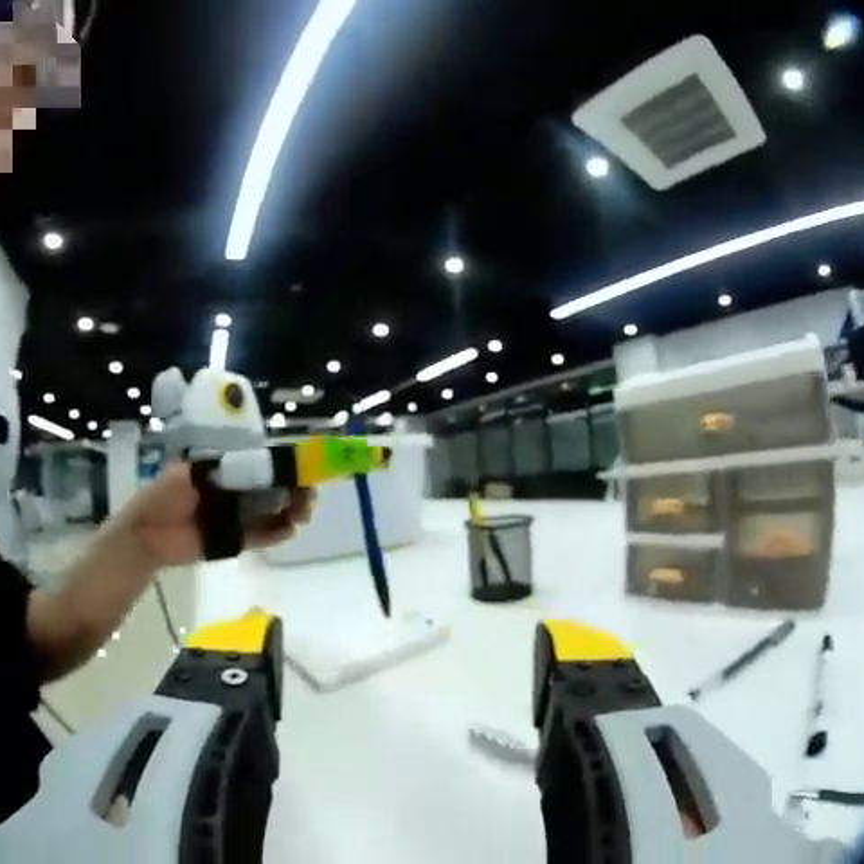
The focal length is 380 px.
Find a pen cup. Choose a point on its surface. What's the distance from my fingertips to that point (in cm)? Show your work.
Where the fingertips would meet: at (445, 601), depth ~ 12.8 cm
Pen cup: at (499, 539), depth ~ 41.9 cm
Ahead = object depth - fingertip depth = 41.9 - 12.8 = 29.1 cm
Right of the fingertips ~ 8.6 cm
Down from the fingertips ~ 5.1 cm
Total distance = sqrt(ahead**2 + right**2 + down**2) = sqrt(29.1**2 + 8.6**2 + 5.1**2) = 30.8 cm
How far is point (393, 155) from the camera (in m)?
1.910
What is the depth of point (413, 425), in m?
6.359
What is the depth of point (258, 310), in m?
3.632
